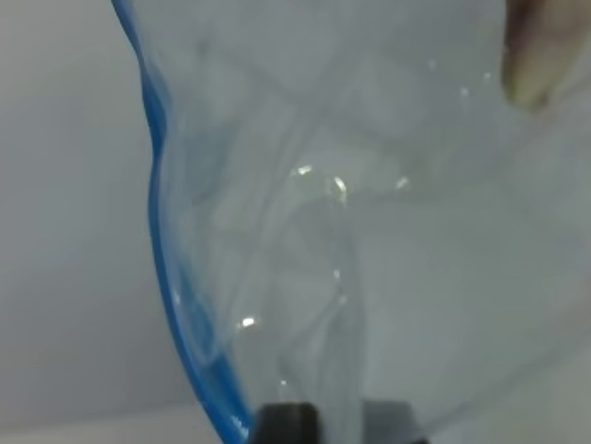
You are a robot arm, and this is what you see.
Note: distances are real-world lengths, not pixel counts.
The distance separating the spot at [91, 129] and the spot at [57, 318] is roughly 6.2 inches.
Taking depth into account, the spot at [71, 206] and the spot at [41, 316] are 3.8 inches apart.
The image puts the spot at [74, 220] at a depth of 28.3 inches.
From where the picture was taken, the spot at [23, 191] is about 27.4 inches away.
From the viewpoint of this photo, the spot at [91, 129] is 27.0 inches away.
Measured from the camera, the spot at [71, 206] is 28.0 inches away.
